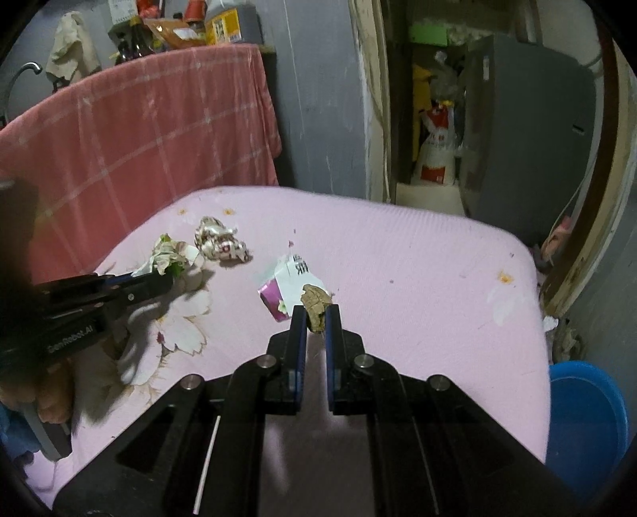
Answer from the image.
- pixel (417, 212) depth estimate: 8.9 inches
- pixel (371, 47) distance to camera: 14.9 inches
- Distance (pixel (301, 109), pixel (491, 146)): 26.4 inches
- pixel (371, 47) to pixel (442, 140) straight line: 39.3 inches
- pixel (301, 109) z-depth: 21.1 inches
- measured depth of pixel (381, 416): 1.9 inches
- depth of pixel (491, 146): 25.1 inches
